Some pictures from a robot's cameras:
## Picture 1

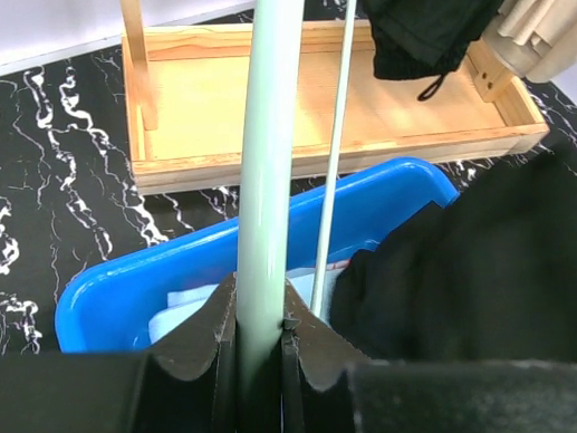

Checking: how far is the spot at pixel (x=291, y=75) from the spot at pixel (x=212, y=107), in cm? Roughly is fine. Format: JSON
{"answer_cm": 54}
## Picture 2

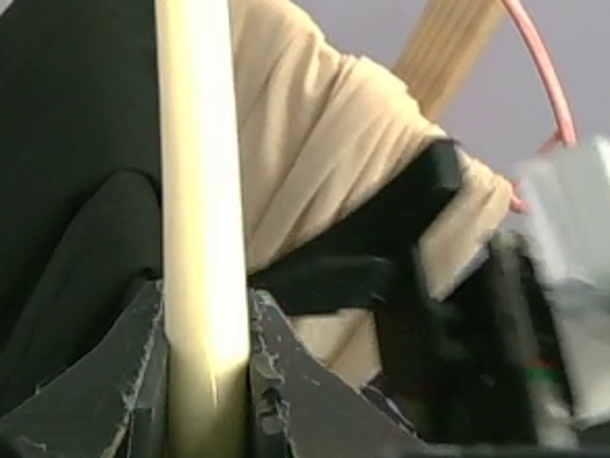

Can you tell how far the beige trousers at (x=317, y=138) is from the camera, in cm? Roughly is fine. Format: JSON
{"answer_cm": 51}
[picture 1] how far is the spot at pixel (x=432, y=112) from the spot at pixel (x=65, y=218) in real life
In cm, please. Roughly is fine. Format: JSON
{"answer_cm": 54}
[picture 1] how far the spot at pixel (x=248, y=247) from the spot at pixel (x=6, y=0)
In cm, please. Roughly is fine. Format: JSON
{"answer_cm": 63}
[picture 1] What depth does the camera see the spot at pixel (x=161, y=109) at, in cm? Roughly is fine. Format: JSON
{"answer_cm": 59}
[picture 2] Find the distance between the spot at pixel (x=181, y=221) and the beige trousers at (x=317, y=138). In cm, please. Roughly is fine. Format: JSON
{"answer_cm": 39}
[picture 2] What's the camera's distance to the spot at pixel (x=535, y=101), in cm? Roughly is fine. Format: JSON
{"answer_cm": 78}
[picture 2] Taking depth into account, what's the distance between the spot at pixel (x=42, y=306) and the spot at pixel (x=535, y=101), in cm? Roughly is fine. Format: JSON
{"answer_cm": 64}
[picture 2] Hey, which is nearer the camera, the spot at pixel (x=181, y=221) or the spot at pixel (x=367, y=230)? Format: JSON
{"answer": "spot at pixel (x=181, y=221)"}
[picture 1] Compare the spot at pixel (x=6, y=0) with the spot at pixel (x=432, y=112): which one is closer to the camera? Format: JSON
{"answer": "spot at pixel (x=6, y=0)"}
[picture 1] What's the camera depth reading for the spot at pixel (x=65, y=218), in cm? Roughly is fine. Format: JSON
{"answer_cm": 50}
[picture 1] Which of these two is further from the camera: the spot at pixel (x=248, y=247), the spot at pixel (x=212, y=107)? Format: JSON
{"answer": "spot at pixel (x=212, y=107)"}
